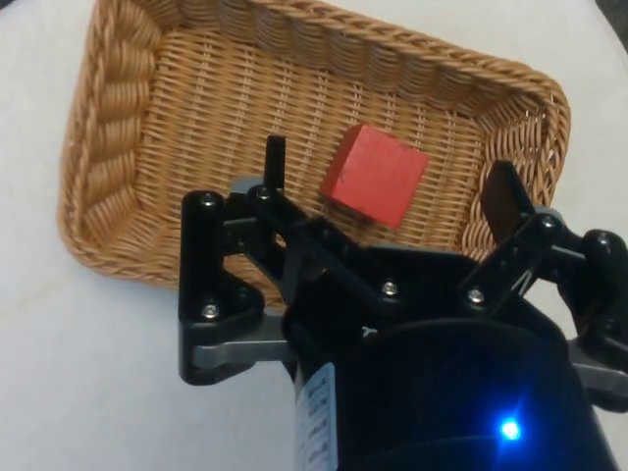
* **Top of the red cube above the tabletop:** 5.9 cm
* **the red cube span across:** 5.8 cm
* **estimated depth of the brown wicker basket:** 40.4 cm
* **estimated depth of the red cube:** 38.1 cm
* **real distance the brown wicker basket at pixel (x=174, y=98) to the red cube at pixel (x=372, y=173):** 14.4 cm
